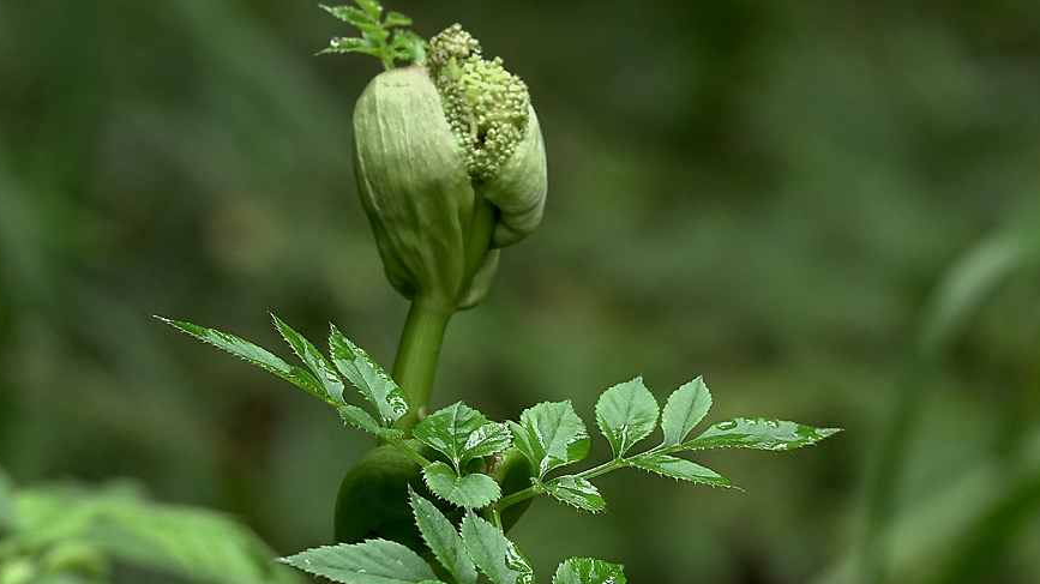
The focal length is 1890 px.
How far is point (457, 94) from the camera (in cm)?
33.7
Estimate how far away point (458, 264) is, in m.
0.342
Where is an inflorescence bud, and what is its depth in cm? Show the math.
Pixel: (448, 168)
Endpoints: (445, 307), (452, 25)
Apparent span = √((452 - 445)² + (307 - 25)²) = 282 px
Physical span ≈ 5.0 cm
Distance from the camera = focal length × physical span / apparent span = 1890 × 5.0 / 282 = 33.5 cm
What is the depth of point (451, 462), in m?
0.331
